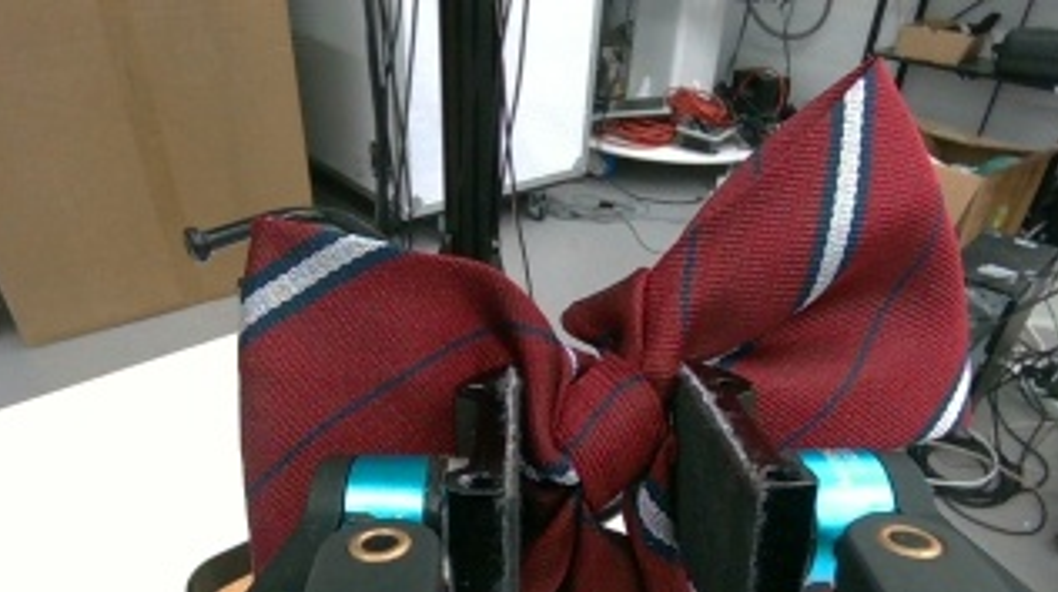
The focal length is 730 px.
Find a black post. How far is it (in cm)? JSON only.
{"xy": [470, 115], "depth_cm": 118.4}
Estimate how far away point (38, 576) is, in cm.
36.7
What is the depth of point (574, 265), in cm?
212.6
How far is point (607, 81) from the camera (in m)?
2.701
